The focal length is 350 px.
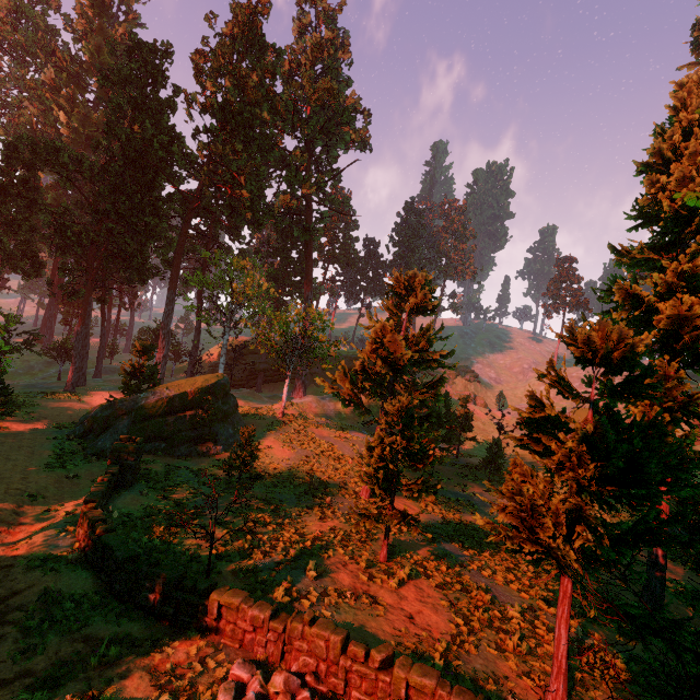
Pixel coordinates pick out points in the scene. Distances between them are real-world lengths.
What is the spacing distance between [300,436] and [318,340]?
828 cm

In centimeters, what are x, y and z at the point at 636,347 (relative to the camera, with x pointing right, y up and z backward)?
(641, 6, -784)

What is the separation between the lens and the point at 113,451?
15.9 metres

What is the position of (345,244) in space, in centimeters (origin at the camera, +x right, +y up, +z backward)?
(-89, 1899, -6297)

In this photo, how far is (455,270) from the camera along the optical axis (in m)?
73.6

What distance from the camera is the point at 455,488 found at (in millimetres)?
25422

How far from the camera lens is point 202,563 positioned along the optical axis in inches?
451

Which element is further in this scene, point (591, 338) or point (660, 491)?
point (591, 338)

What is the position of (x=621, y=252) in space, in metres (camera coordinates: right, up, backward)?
(13.42, 4.83, -17.28)

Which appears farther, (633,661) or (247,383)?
(247,383)

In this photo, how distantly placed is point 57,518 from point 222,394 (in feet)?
38.6

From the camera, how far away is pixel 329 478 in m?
22.0

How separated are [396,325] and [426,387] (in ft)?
64.8

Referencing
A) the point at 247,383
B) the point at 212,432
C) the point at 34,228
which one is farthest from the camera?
the point at 247,383

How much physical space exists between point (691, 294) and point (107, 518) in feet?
80.3

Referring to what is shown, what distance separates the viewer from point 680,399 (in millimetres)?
13742

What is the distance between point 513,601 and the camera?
12.0 metres

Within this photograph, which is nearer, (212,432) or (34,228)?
(212,432)

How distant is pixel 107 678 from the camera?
6.72 m

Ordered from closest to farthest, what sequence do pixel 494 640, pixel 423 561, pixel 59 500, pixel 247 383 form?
pixel 494 640
pixel 423 561
pixel 59 500
pixel 247 383

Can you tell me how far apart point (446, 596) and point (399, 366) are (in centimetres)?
1029

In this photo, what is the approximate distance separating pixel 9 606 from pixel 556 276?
277ft

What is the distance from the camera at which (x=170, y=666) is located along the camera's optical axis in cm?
718
